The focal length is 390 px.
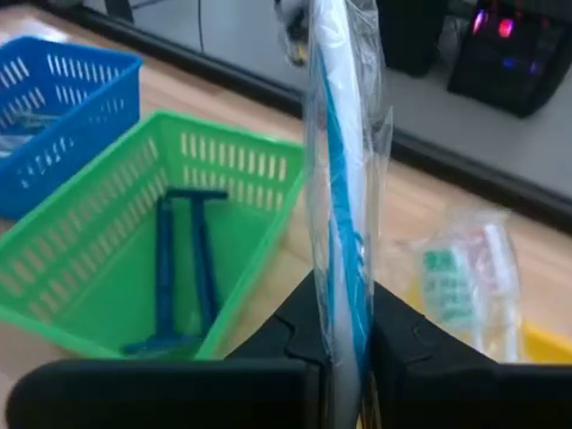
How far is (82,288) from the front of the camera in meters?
0.220

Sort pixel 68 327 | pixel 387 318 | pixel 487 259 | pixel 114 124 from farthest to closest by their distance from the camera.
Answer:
pixel 114 124 → pixel 68 327 → pixel 487 259 → pixel 387 318

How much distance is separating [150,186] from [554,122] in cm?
234.5

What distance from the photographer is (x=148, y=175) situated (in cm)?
25.4

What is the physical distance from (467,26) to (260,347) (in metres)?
2.350

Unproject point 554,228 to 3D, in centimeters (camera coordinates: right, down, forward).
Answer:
(19.5, 1.0, 27.0)

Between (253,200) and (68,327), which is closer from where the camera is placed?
(68,327)

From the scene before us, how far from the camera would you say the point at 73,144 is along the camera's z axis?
0.263 m

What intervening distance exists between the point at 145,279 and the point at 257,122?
18.4 cm

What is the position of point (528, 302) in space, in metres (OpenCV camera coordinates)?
(0.148, 0.053, 0.227)

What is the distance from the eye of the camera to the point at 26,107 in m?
0.333

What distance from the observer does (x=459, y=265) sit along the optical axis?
14.3cm

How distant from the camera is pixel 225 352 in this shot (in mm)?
200

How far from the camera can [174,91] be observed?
0.390m

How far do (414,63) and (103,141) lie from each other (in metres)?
2.201

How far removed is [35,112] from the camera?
339 mm

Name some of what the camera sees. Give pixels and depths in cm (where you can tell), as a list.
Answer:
- green bin [131, 255]: 24.2 cm
- wrapped toothbrush [335, 179]

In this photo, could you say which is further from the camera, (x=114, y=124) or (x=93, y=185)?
(x=114, y=124)
